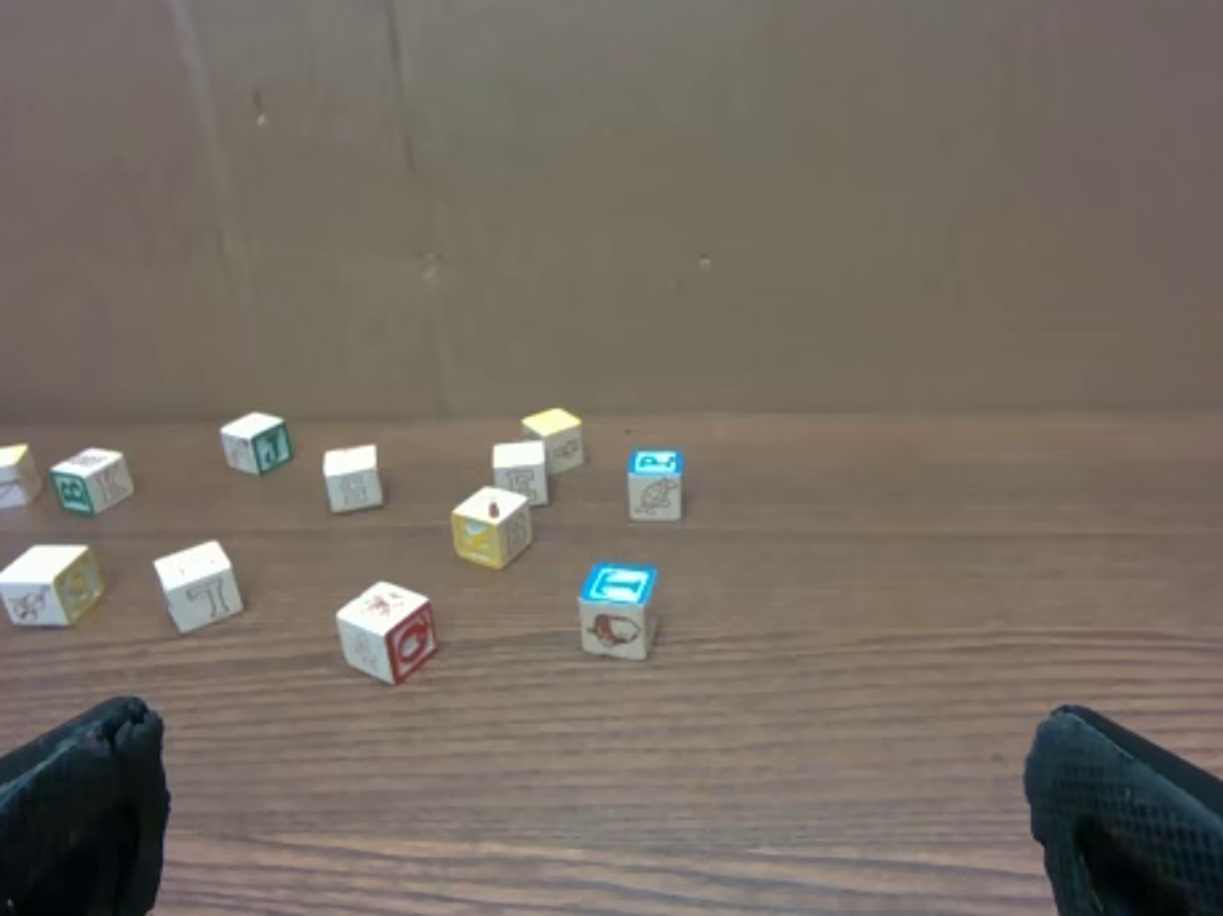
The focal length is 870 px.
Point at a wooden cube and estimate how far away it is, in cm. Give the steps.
Pixel: (385, 623)
Endpoints: (351, 660), (426, 600)
Span in pixels = sqrt((426 - 351)^2 + (660 - 600)^2) = 96 px
Real span ≈ 4.4 cm
Distance from the camera = focal length * real span / span in pixels = 870 * 4.4 / 96 = 39.9 cm
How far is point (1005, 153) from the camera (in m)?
0.549
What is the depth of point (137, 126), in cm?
58.7
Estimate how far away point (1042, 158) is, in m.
0.549
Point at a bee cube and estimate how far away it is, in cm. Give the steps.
Pixel: (615, 599)
Endpoints: (618, 564), (618, 655)
Span in pixels = 655 - 564 = 91 px
Real span ≈ 4.1 cm
Distance from the camera = focal length * real span / span in pixels = 870 * 4.1 / 91 = 39.2 cm
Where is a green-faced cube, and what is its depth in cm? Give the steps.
Pixel: (255, 436)
Endpoints: (228, 457), (288, 428)
Span in pixels = sqrt((288 - 228)^2 + (457 - 428)^2) = 67 px
Real span ≈ 4.3 cm
Distance from the camera = focal length * real span / span in pixels = 870 * 4.3 / 67 = 55.8 cm
